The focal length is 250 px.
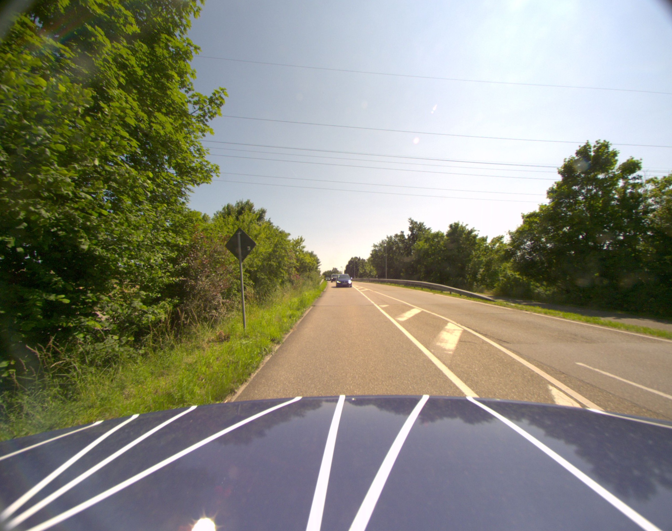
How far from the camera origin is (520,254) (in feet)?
59.0

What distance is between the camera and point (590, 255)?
13.6 m

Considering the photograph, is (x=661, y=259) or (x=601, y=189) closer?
(x=661, y=259)

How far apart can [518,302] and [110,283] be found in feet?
62.7

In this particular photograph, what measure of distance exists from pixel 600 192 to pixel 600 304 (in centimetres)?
801

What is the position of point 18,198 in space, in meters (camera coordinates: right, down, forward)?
(-2.99, -0.63, 2.45)

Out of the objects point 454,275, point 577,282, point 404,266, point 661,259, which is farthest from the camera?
point 404,266

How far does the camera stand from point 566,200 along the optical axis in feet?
48.1

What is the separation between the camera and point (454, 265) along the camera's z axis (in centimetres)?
2655

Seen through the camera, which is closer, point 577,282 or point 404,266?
point 577,282

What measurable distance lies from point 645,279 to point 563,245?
5062 millimetres

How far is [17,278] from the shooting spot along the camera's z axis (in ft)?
11.6

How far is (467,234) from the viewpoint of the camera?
26127 millimetres

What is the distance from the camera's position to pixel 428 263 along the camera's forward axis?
31.7 m

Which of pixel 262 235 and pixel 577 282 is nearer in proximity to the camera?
pixel 262 235

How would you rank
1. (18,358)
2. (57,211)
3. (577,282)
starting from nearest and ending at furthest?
1. (57,211)
2. (18,358)
3. (577,282)

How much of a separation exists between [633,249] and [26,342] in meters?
21.3

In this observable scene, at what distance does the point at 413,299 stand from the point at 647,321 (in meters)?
9.51

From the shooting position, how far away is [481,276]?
25521 mm

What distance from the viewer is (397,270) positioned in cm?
4843

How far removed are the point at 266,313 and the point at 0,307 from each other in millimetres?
6841

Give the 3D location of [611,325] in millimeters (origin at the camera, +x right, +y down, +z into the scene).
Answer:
(9701, 2106, 8320)

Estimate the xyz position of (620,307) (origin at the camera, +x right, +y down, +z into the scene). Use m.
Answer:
(13.85, 2.07, 11.53)
